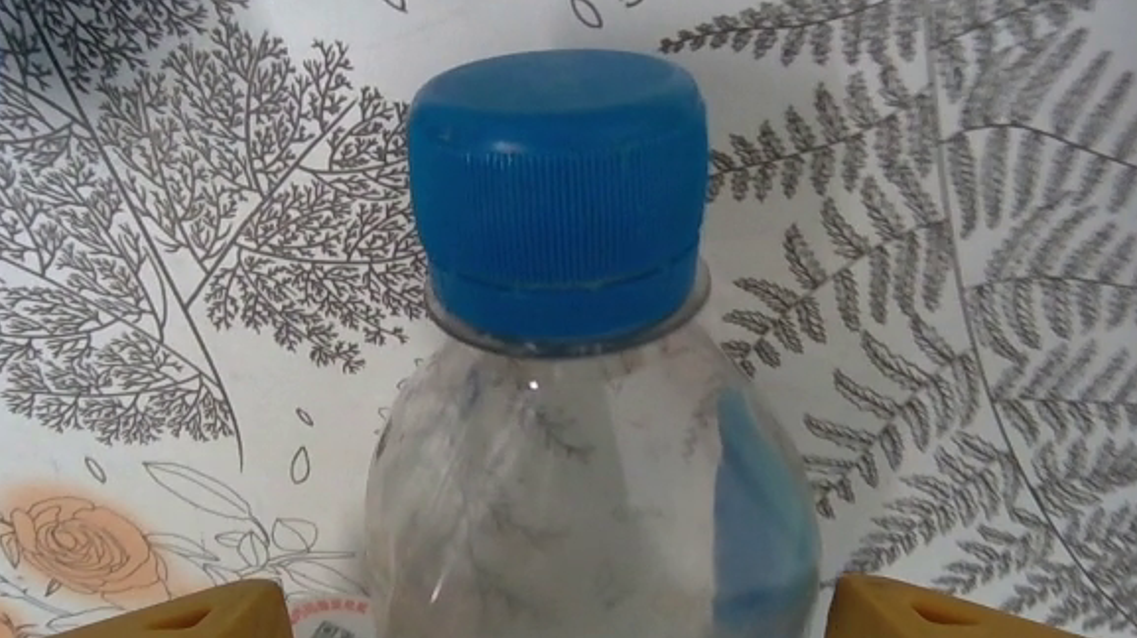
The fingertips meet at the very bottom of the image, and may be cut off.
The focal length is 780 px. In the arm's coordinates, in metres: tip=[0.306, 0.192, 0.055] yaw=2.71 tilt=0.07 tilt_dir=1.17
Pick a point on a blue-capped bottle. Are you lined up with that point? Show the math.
Blue-capped bottle: at (582, 455)
Where the gripper would land: (558, 615)
Offset right in the image ≈ 0.003 m
Offset up in the image ≈ 0.025 m
Image right, in the arm's axes = (cos(yaw), sin(yaw)) = (cos(2.71), sin(2.71)) = (-0.908, 0.418)
Image up, in the arm's axes = (-sin(yaw), cos(yaw)) = (-0.418, -0.908)
Move = offset right × image right + offset up × image up = 0.003 × (-0.908, 0.418) + 0.025 × (-0.418, -0.908) = (-0.013, -0.021) m
New position = tip + move = (0.306, 0.192) + (-0.013, -0.021) = (0.293, 0.171) m
Length of the move = √((-0.013)² + (-0.021)²) = 0.025 m
Lined up (within 0.02 m)? 0.025 ≥ 0.02, so no
